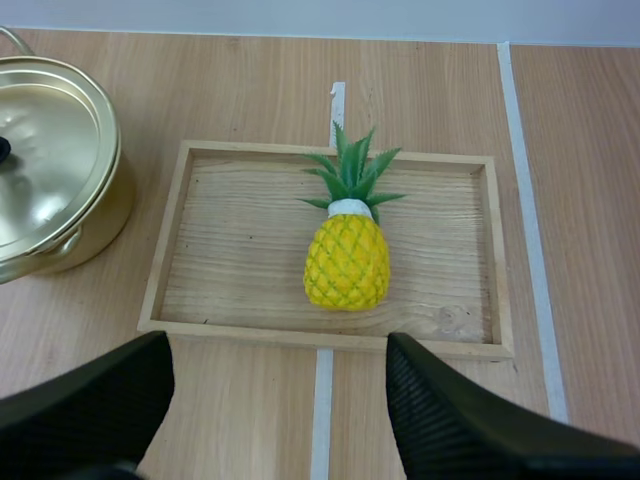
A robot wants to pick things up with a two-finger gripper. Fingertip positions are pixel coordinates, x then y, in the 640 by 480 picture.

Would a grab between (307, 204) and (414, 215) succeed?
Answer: Yes

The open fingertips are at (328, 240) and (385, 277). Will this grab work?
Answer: No

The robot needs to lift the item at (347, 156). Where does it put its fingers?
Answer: [[308, 232], [393, 241]]

